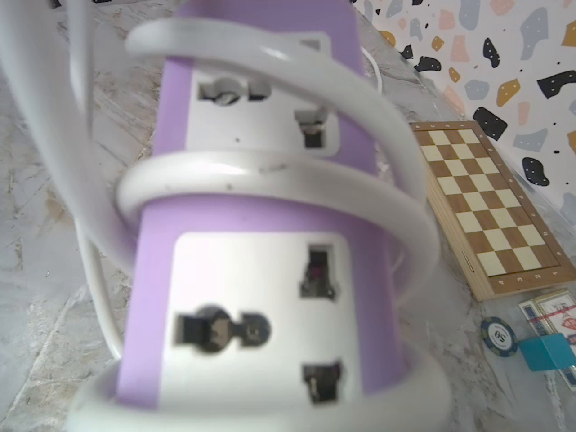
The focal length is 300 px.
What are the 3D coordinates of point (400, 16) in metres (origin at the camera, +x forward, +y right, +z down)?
(0.614, 0.215, -0.362)

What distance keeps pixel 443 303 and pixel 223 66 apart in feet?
1.225

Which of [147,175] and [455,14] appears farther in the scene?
[455,14]

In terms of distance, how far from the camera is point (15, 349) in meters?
0.248

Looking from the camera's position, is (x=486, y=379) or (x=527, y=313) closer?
(x=486, y=379)

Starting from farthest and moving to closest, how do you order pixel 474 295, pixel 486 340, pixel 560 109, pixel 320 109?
pixel 560 109
pixel 474 295
pixel 486 340
pixel 320 109

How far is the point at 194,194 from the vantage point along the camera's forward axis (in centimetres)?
6.1

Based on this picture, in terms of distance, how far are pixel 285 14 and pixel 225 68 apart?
0.083ft

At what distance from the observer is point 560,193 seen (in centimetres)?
49.1

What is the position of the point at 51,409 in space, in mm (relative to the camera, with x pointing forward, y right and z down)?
(235, -200, 153)

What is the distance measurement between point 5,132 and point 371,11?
26.97 inches

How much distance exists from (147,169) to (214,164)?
0.015 metres

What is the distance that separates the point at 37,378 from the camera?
24.3cm

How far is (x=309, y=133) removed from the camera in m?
0.070

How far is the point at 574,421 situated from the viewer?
1.084ft

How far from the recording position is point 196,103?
2.73 inches

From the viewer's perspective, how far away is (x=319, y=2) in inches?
3.25

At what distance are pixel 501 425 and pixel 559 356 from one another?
0.091 metres

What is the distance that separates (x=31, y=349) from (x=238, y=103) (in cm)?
31.7

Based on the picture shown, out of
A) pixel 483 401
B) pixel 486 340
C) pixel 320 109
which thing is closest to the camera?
pixel 320 109

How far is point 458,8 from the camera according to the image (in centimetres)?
52.9

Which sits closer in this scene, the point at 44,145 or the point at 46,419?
the point at 44,145

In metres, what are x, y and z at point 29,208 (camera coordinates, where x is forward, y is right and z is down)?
(0.310, -0.288, -0.008)
